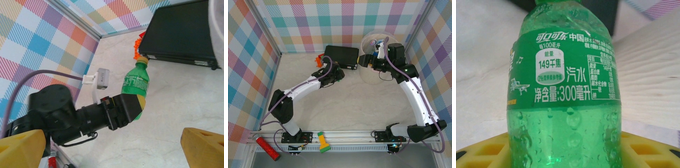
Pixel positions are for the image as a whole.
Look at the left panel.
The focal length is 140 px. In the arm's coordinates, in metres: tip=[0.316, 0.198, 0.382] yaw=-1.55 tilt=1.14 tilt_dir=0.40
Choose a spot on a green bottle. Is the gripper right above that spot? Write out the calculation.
Green bottle: at (136, 84)
Going straight down, the gripper lands at: (206, 157)
Offset right in the picture ≈ -0.062 m
Offset up in the picture ≈ 0.142 m
Picture right, in the arm's axes = (cos(yaw), sin(yaw)) = (cos(-1.55), sin(-1.55)) = (0.021, -1.000)
Picture up, in the arm's axes = (-sin(yaw), cos(yaw)) = (1.000, 0.021)
Move = offset right × picture right + offset up × picture up = -0.062 × (0.021, -1.000) + 0.142 × (1.000, 0.021) = (0.141, 0.065) m
Target = tip + move = (0.316, 0.198) + (0.141, 0.065) = (0.457, 0.263) m
Distance to move = √(0.141² + 0.065²) = 0.155 m
Lined up (within 0.02 m)? 0.155 ≥ 0.02, so no
